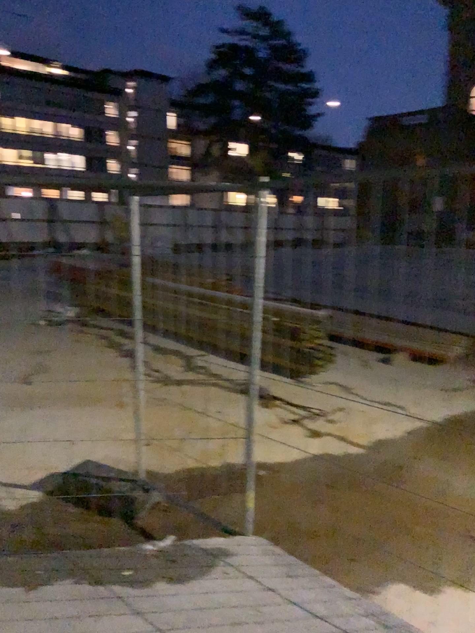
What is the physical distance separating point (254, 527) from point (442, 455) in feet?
5.96

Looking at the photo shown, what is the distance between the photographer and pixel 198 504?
334cm

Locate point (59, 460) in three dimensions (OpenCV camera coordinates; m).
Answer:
(-1.29, 1.10, 3.84)

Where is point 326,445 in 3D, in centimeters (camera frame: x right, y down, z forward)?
(72, 109, 423)

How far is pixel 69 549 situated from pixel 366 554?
5.11 feet

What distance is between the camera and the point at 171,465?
3.84 m

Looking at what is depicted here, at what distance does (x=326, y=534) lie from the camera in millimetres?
3027

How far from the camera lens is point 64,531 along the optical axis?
2.80 metres

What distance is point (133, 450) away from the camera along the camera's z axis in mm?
3955

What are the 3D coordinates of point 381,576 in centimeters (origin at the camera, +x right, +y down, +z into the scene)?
(73, 136, 267)

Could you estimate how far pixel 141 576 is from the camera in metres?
2.31

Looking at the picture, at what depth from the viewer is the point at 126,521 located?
120 inches

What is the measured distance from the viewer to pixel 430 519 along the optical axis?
322cm

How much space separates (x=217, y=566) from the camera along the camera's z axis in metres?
2.36

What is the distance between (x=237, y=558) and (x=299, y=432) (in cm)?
207
